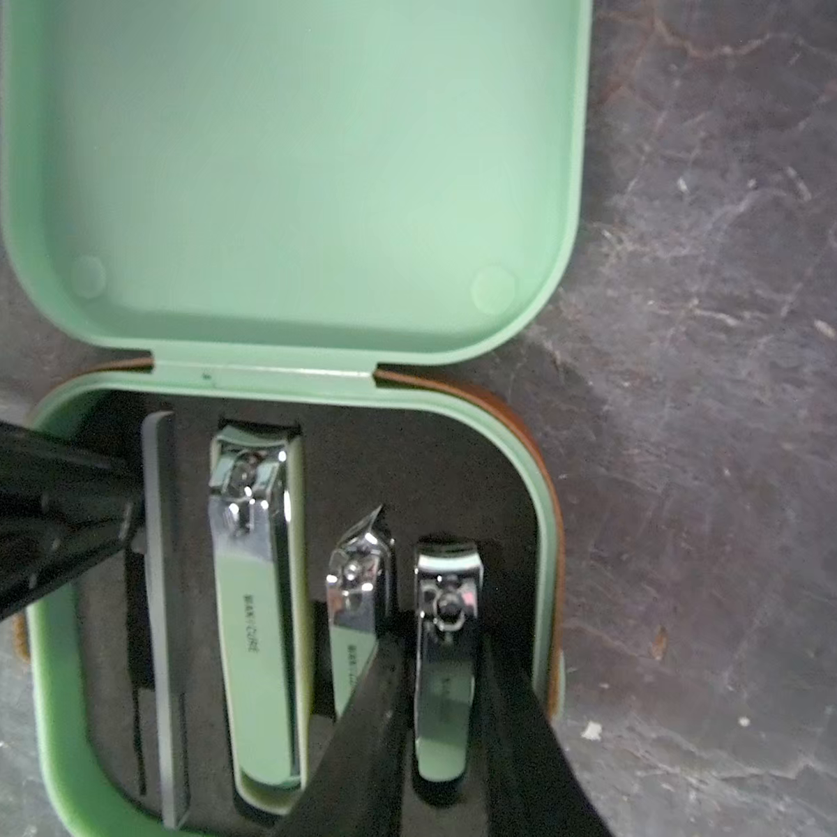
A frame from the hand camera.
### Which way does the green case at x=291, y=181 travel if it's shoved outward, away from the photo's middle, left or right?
left

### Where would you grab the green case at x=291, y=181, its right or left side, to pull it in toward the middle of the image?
right

